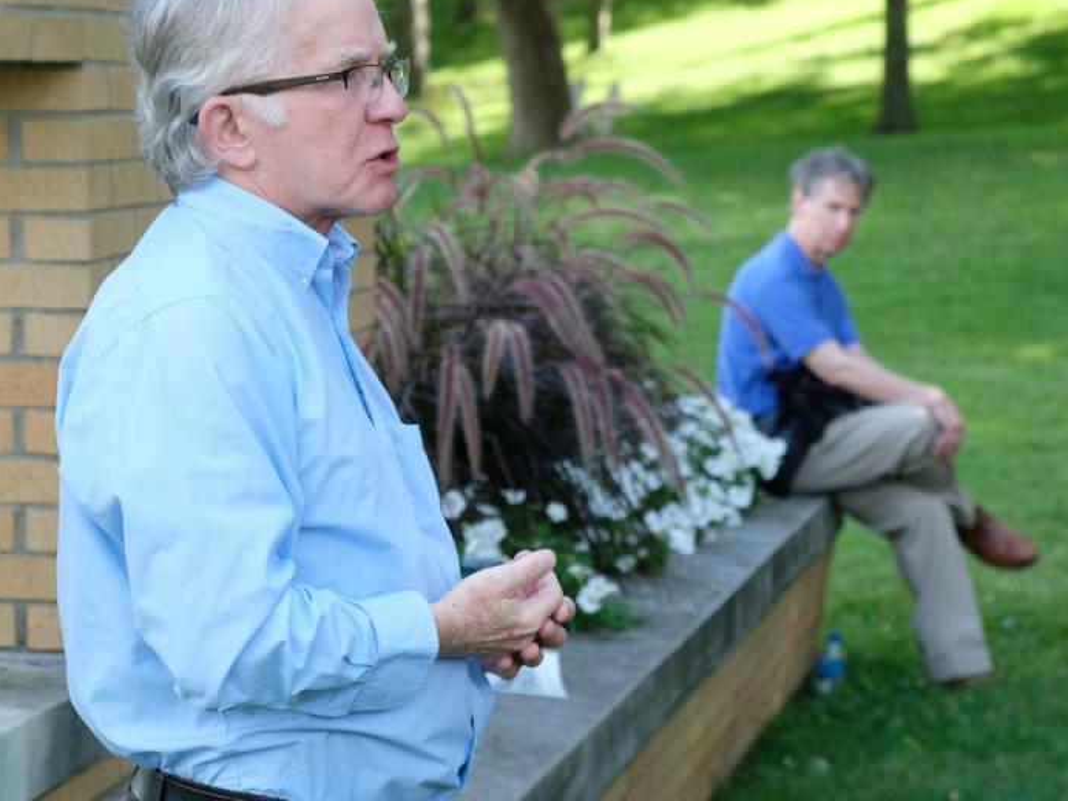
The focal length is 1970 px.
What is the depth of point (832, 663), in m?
6.492
